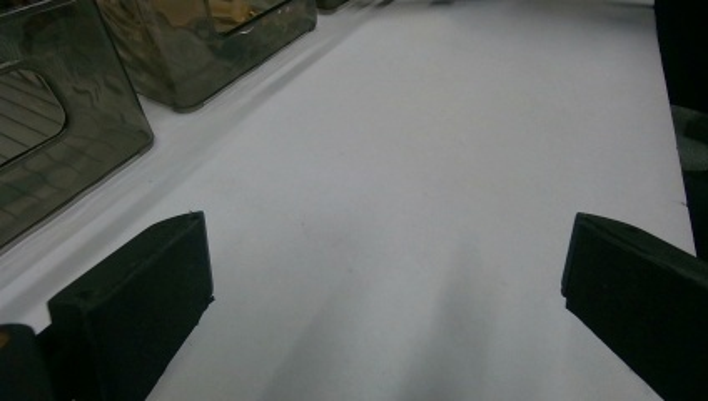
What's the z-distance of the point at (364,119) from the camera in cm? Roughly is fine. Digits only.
22
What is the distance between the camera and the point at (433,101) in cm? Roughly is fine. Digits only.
24
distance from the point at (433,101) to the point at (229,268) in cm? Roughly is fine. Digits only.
17
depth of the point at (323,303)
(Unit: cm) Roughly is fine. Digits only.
14
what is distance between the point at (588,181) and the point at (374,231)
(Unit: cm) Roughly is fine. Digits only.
12
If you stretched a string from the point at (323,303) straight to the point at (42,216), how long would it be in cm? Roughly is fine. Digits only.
13
